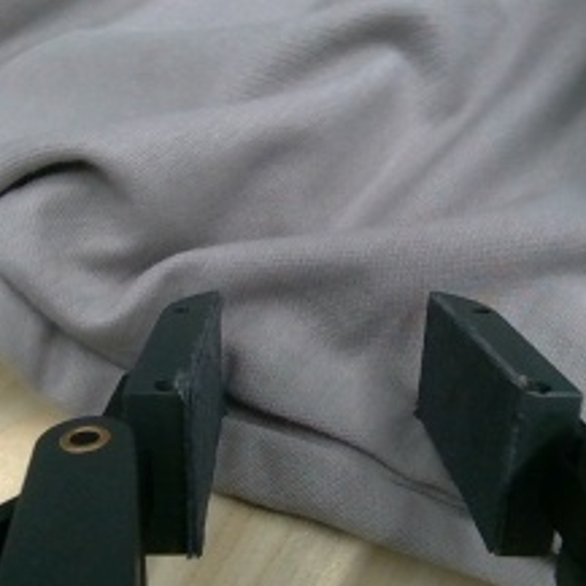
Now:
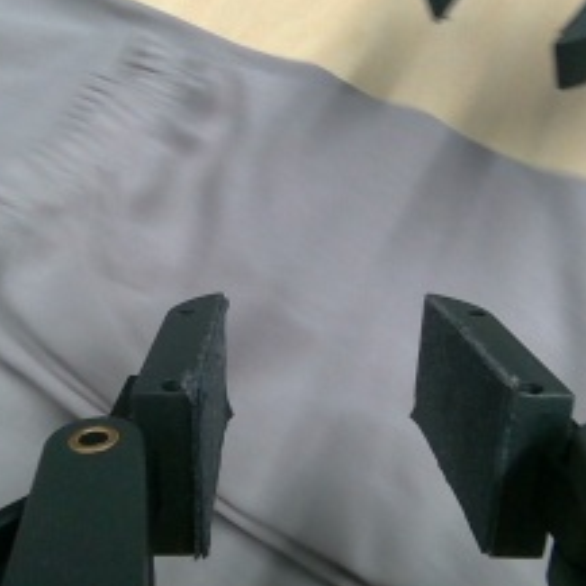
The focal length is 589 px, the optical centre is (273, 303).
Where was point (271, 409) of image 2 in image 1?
hidden
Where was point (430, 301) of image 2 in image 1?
on the gripper
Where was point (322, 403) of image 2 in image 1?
hidden
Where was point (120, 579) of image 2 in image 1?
on the gripper
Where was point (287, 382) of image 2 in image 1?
hidden
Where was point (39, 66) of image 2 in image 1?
out of view
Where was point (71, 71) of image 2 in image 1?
out of view
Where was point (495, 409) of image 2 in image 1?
on the gripper
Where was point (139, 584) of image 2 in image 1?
on the gripper
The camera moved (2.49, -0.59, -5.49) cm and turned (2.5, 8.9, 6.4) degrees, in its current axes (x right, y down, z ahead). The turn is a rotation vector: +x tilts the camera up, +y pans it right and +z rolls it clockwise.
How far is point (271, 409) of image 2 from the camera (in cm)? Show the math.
Match in image 1: hidden, so can't triangulate
Depth by eye: about 16.9 cm
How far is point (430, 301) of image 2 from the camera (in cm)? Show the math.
Match in image 1: it moves with the camera, so can't triangulate
Depth by eye: about 10.1 cm
